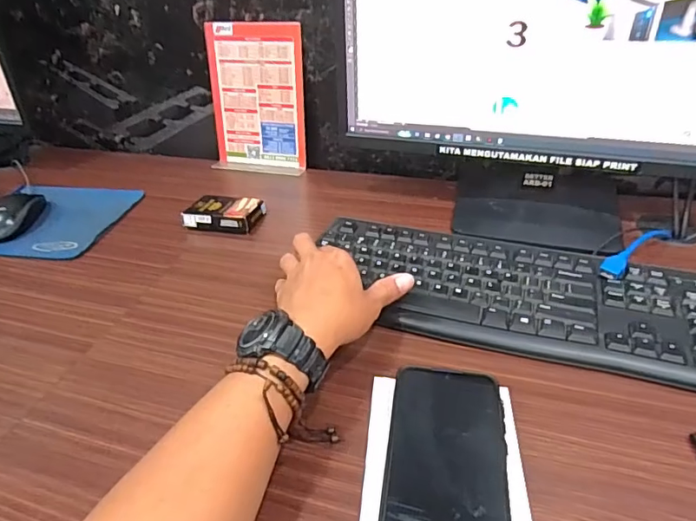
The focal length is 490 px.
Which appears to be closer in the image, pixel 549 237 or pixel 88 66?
pixel 549 237

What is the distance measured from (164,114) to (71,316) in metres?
0.46

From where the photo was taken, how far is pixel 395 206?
669 mm

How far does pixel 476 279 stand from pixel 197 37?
556 millimetres

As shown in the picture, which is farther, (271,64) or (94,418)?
(271,64)

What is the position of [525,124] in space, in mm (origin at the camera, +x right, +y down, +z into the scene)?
(201, -155, 562)

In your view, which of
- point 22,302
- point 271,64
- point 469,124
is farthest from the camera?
point 271,64

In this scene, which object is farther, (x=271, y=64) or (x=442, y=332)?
(x=271, y=64)

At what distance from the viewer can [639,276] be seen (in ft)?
1.60

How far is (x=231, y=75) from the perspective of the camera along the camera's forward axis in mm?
743

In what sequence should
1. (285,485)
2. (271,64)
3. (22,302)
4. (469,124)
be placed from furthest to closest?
(271,64) → (469,124) → (22,302) → (285,485)

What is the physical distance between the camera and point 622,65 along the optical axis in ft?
1.65

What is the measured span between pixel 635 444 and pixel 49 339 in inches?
19.92

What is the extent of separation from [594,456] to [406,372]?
0.14m

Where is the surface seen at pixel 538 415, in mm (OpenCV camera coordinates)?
(144, 117, 384)

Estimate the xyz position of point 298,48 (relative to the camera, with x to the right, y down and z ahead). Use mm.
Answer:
(-71, -304, 695)

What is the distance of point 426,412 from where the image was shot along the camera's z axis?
0.38 metres

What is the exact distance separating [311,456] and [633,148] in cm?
46.4

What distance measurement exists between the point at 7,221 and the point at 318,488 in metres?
0.54

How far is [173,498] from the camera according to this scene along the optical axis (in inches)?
10.46

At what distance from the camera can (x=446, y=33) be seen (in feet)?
1.78

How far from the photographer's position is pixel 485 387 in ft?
1.28

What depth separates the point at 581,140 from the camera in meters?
0.55
